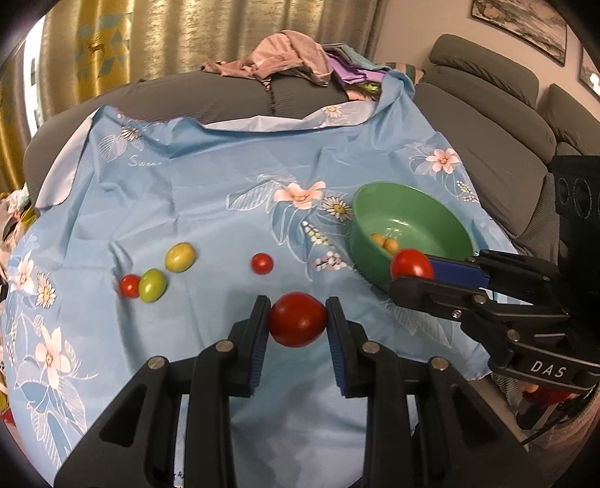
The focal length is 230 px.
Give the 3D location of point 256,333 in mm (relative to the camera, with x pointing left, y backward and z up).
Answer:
(18, -87, -36)

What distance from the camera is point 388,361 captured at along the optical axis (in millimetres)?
68

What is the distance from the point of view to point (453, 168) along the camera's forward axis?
1.885 feet

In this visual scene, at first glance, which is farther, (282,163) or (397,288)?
(282,163)

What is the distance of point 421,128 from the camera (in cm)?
65.9

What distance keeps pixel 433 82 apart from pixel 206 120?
985 millimetres

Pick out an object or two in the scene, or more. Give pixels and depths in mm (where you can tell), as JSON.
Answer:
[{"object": "blue floral cloth", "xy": [210, 210], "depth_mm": 332}, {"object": "red tomato", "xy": [297, 319], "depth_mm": 102}, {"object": "grey sofa", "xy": [487, 112]}]

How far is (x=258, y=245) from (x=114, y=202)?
313 millimetres

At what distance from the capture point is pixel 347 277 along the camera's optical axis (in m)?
0.27

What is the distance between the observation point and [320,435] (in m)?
0.15

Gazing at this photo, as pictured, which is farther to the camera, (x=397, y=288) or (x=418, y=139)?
(x=418, y=139)

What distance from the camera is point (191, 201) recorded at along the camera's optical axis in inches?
13.65

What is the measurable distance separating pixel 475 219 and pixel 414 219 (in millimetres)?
289

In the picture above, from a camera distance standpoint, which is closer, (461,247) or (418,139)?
(461,247)

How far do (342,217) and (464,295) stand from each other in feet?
1.04

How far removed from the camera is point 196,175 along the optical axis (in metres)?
0.43

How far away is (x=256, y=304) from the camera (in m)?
0.11

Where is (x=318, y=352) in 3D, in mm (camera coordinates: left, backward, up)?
(-19, -222, -112)
